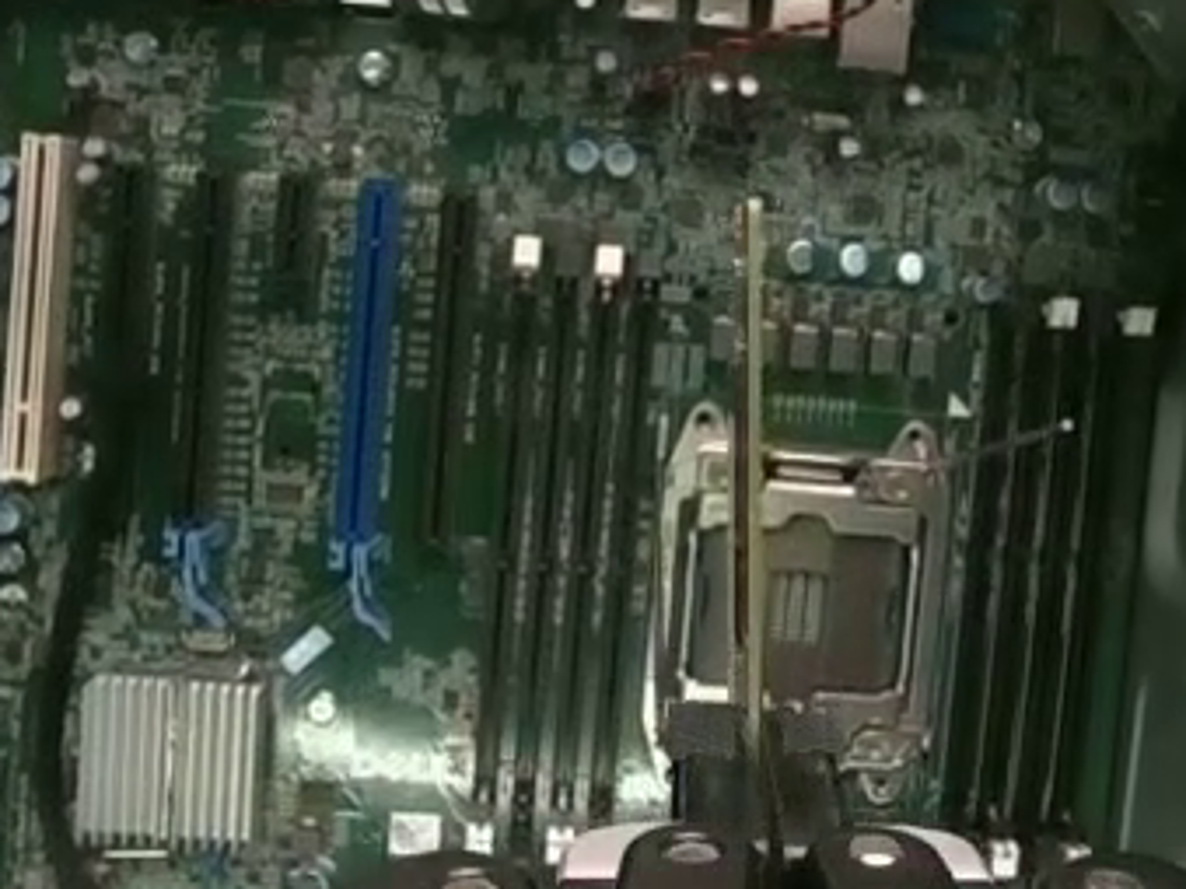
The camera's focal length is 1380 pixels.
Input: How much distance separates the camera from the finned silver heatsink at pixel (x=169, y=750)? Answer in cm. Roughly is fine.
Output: 35 centimeters
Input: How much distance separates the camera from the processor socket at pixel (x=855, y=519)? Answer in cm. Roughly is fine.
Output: 36 centimeters
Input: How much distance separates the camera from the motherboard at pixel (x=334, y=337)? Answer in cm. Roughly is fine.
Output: 35 centimeters
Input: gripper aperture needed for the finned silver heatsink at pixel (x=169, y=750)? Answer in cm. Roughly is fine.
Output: 5 centimeters
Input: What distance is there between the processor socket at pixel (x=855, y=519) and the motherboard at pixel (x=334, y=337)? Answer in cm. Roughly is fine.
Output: 14 centimeters
